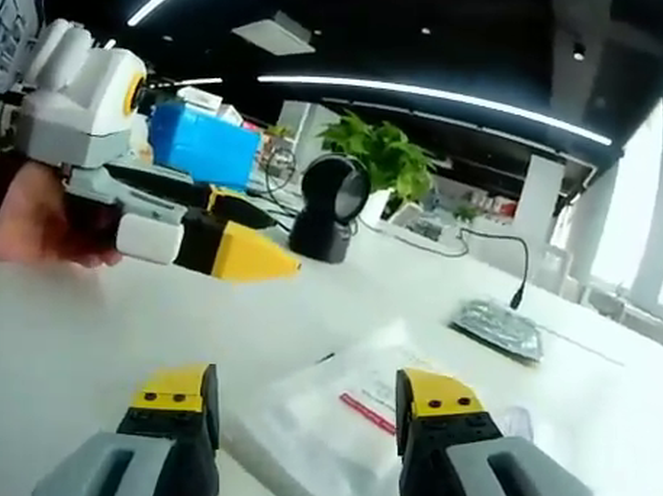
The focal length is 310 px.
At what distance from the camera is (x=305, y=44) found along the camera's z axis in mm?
3415

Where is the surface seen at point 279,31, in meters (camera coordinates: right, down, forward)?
(-0.655, -2.772, 3.195)

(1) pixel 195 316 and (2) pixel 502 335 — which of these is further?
(2) pixel 502 335

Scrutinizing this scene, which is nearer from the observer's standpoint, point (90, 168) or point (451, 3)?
point (90, 168)

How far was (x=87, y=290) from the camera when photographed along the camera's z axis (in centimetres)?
14.9

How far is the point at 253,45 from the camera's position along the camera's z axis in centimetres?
390.2

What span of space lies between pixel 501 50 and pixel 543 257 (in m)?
2.636

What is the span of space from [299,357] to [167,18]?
546.3cm

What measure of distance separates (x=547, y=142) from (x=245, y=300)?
536.1 cm

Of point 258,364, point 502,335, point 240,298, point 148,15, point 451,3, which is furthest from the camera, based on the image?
point 148,15

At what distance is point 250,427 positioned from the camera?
0.112 metres

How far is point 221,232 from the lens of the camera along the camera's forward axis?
0.147 metres

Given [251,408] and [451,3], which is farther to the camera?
[451,3]

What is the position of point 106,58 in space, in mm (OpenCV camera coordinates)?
(-115, -94, 102)

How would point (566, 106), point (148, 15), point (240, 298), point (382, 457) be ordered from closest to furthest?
point (382, 457), point (240, 298), point (566, 106), point (148, 15)

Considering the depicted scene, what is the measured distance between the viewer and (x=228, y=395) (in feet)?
0.420

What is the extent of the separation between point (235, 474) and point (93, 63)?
198 millimetres

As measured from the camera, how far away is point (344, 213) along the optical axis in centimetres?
39.8

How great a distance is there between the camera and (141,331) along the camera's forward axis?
143 mm

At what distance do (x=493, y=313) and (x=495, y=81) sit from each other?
3.739m

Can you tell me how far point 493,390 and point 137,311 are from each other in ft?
0.840

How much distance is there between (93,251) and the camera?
13.0 centimetres

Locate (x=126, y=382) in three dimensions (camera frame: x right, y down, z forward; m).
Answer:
(-0.090, 0.062, 0.106)
